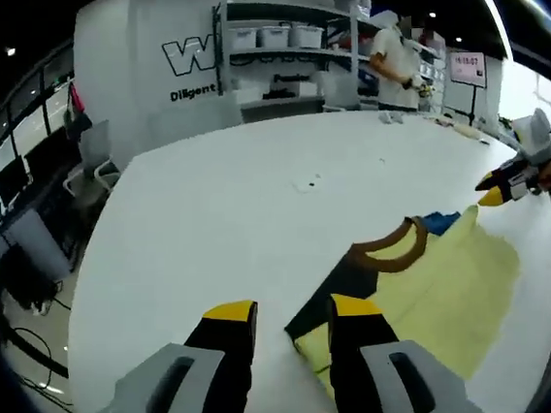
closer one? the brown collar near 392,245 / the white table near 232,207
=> The brown collar.
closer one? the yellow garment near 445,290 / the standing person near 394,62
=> The yellow garment.
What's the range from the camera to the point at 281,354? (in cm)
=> 15.5 centimetres.
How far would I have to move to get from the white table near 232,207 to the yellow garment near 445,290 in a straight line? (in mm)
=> 346 millimetres.
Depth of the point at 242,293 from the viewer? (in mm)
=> 215 millimetres.
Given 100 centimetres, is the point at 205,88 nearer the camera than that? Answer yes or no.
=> No.
